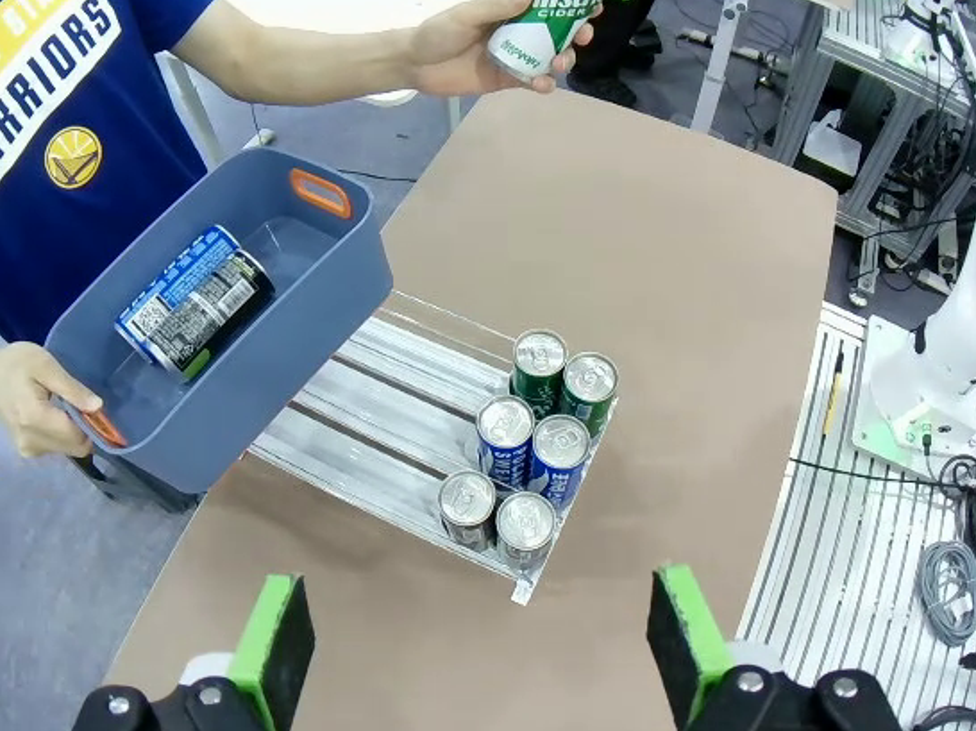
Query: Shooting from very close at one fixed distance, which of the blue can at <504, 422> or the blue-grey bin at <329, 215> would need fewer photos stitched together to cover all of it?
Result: the blue can
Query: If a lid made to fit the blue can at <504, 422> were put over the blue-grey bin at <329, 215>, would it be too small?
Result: yes
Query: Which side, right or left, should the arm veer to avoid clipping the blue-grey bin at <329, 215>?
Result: right
